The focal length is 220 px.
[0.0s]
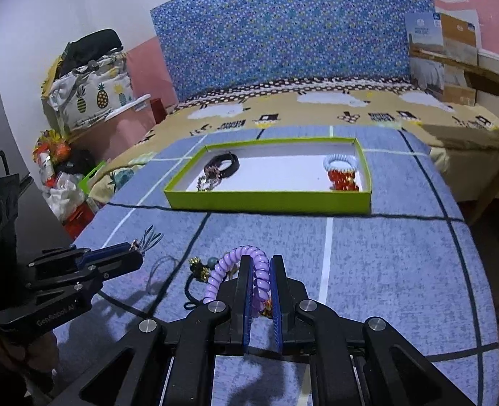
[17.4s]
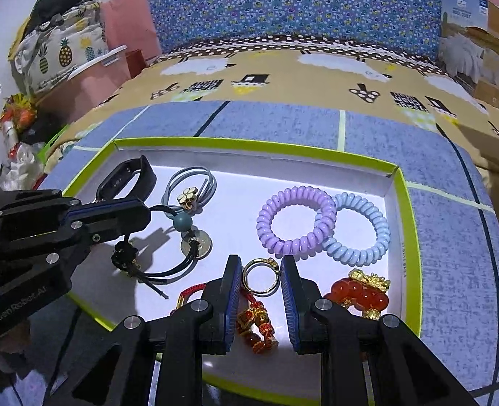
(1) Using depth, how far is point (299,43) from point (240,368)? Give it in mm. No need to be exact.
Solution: about 1189 millimeters
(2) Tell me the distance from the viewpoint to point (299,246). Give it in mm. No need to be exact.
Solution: about 128 millimeters
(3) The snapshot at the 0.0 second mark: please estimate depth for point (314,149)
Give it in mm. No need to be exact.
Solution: about 358 millimeters
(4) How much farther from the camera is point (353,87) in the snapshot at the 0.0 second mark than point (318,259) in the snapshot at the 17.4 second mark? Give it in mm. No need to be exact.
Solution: 911 millimeters
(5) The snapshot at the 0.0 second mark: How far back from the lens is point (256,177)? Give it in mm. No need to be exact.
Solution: about 346 millimeters
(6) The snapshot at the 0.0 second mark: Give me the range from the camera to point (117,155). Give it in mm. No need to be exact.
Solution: about 1075 millimeters
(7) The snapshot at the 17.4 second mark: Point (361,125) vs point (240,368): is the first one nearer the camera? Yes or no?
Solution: no
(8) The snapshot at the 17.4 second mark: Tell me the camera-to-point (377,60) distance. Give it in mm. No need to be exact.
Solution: about 697 millimeters
